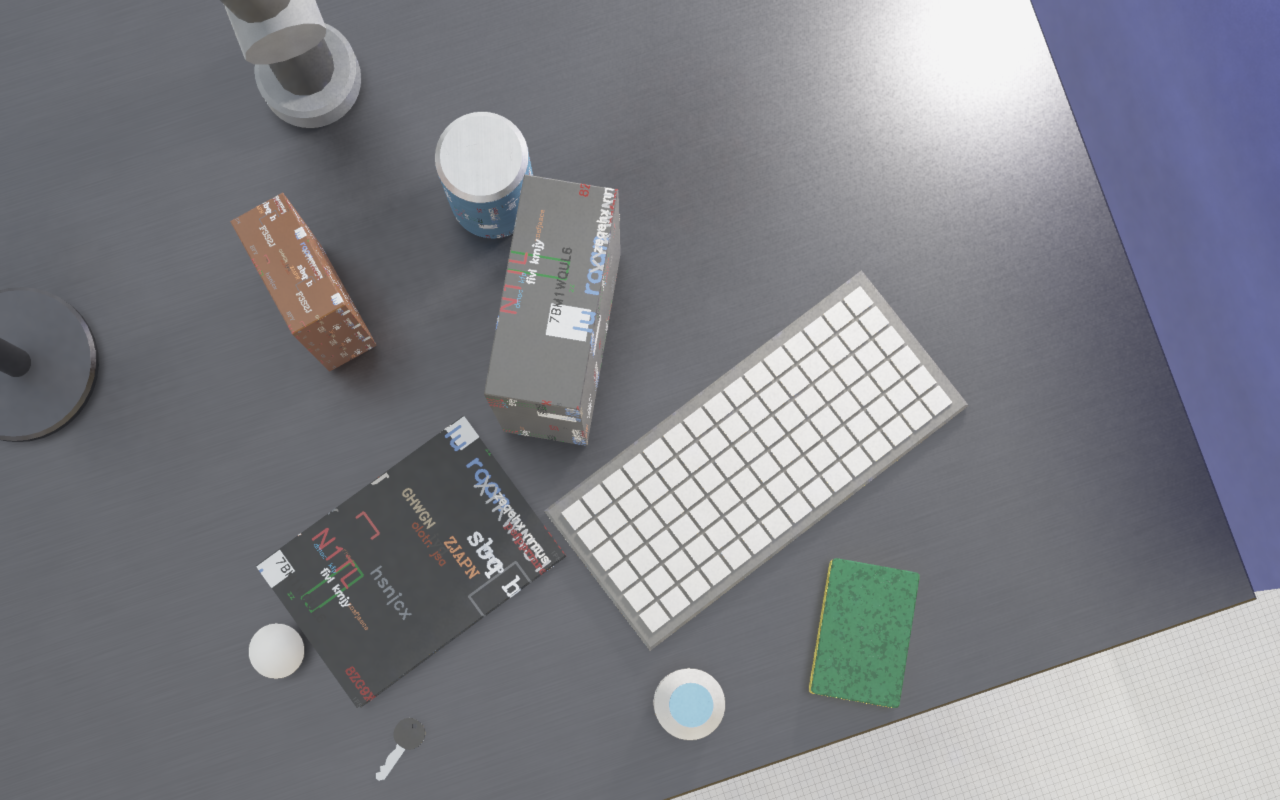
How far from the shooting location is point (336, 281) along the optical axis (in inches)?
54.78

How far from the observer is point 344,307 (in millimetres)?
1321

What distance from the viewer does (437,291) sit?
1484 millimetres

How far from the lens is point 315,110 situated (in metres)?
1.47

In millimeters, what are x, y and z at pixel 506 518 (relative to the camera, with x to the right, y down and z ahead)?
(-99, 88, 1438)

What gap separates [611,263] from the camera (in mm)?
1367

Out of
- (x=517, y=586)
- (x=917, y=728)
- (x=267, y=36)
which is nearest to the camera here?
(x=267, y=36)

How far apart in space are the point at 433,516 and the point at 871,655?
0.34 metres

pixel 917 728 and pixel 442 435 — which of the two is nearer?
pixel 442 435

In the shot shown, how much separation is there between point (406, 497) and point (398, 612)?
0.278 feet

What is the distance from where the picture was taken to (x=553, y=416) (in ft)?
4.35

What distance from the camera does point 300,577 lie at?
143.2cm

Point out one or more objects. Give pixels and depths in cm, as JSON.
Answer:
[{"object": "box", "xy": [555, 310], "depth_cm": 127.9}, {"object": "ball", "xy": [276, 651], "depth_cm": 140.6}]

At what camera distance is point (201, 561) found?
145.5 centimetres

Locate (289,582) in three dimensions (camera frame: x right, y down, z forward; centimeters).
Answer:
(-25.8, 13.4, 143.1)

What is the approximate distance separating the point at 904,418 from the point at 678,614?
0.734ft

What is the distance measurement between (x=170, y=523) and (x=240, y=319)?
162 mm

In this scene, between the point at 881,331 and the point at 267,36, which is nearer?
the point at 267,36
